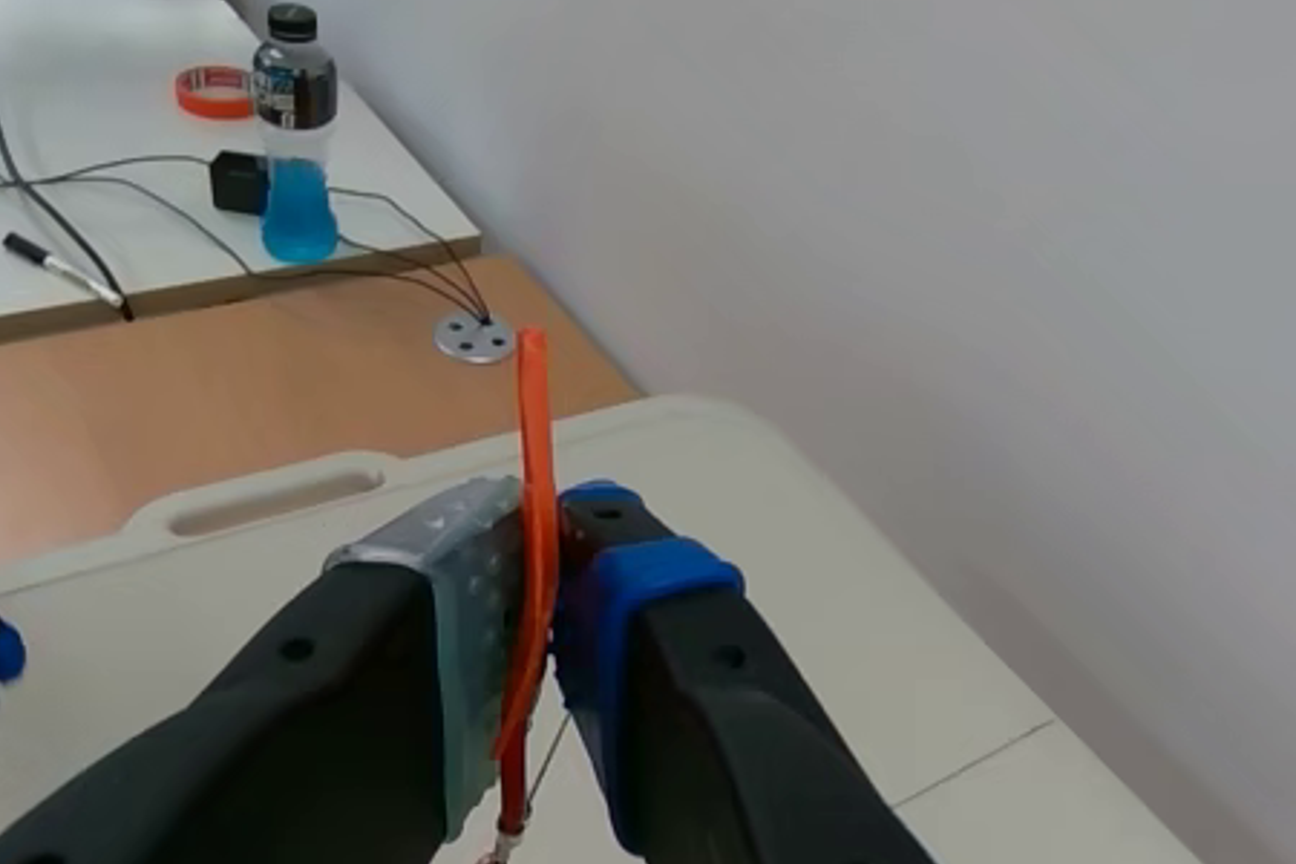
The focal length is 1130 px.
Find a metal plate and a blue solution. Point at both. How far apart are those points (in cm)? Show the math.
Metal plate: at (470, 341), depth ≈ 100.3 cm
Blue solution: at (298, 220), depth ≈ 101.7 cm
Difference across the image ≈ 19.5 cm
Depth difference = 101.7 − 100.3 = 1.4 cm
Distance = √(difference across the image² + depth difference²) = √(19.5² + 1.4²) = 19.6 cm
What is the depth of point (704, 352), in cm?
91.4
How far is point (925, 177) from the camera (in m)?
0.680
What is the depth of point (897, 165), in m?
0.697
